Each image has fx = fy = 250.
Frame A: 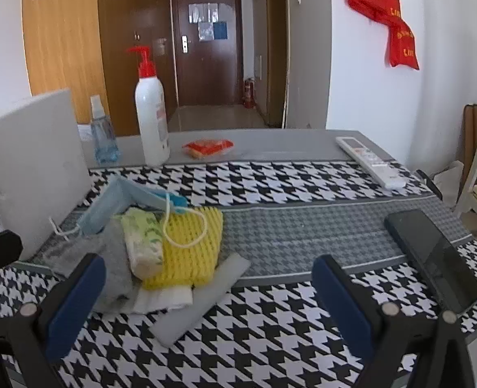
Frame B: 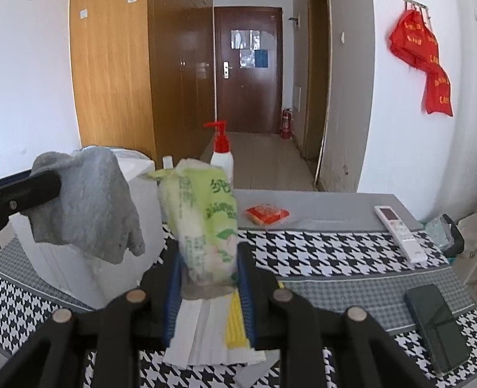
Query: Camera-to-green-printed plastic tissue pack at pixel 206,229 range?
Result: 4.7 inches
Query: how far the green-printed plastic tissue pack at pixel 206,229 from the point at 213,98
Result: 151.4 inches
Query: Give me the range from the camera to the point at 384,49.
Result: 40.2 inches
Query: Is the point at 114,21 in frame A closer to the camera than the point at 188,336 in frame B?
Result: no
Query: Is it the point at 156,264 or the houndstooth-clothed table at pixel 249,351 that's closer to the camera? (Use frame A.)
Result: the houndstooth-clothed table at pixel 249,351
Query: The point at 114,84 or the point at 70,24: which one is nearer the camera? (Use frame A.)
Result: the point at 70,24
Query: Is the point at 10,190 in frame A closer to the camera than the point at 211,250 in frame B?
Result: no
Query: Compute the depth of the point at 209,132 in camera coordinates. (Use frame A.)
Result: 21.2 inches
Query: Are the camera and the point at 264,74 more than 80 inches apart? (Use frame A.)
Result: yes
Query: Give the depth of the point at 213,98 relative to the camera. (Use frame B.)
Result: 143.5 inches
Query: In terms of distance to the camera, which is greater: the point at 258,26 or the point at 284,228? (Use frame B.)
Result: the point at 258,26
